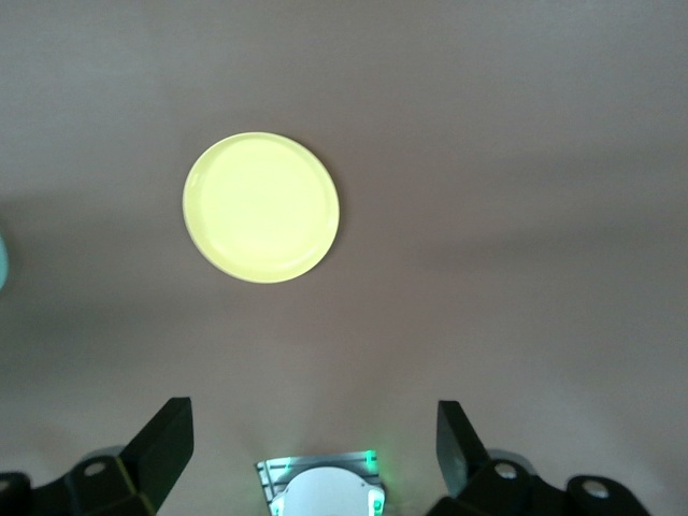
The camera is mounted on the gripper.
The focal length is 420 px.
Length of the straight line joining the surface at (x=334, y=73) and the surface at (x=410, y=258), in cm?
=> 24
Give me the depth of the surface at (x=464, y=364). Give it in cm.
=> 60
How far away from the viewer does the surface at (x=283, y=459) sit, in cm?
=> 67
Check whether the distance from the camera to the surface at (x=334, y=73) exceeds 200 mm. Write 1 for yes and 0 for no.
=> 1
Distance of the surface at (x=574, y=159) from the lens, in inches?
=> 19
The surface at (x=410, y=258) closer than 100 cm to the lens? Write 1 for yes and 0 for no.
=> 1
